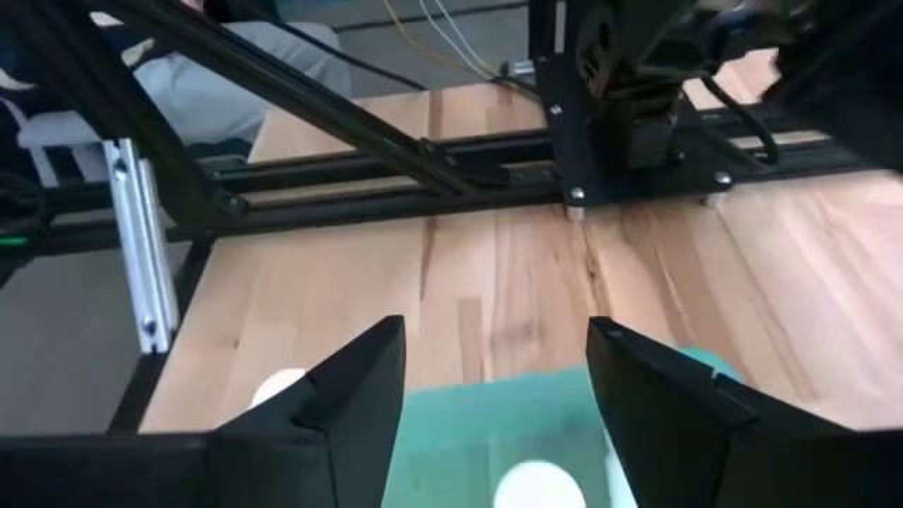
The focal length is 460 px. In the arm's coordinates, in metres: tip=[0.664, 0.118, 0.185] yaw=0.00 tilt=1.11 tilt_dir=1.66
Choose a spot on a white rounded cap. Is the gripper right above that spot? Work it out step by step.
White rounded cap: pixel (538, 486)
Going straight down, the gripper lands at: (530, 472)
Gap right in the picture ≈ 0.002 m
Gap up in the picture ≈ -0.005 m
Picture right, in the arm's axes = (cos(yaw), sin(yaw)) = (cos(0.00), sin(0.00)) = (1.000, 0.000)
Picture up, in the arm's axes = (-sin(yaw), cos(yaw)) = (0.000, 1.000)
Move = gap right × picture right + gap up × picture up = 0.002 × (1.000, 0.000) + (-0.005) × (0.000, 1.000) = (0.002, -0.005) m
New position = tip + move = (0.664, 0.118) + (0.002, -0.005) = (0.666, 0.113) m
Length of the move = √(0.002² + (-0.005)²) = 0.005 m
Lined up (within 0.02 m)? 0.005 < 0.02, so yes
